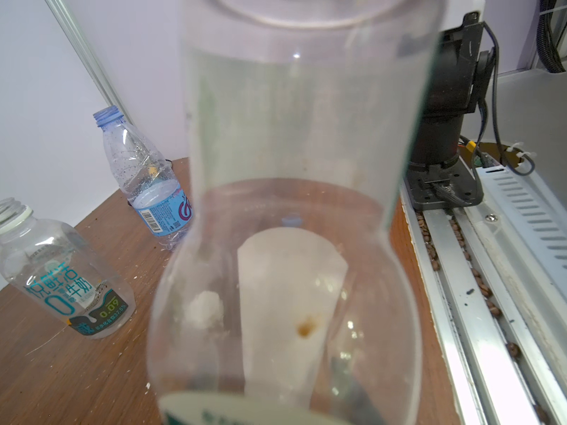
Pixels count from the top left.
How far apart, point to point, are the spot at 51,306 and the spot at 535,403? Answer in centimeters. 40.3 centimeters
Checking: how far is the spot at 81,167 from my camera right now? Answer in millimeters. 581 millimeters
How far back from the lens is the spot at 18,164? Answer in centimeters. 46.6 centimeters
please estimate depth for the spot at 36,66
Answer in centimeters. 51.6 centimeters
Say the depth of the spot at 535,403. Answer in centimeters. 15.2 centimeters
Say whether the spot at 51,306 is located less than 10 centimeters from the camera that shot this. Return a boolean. false
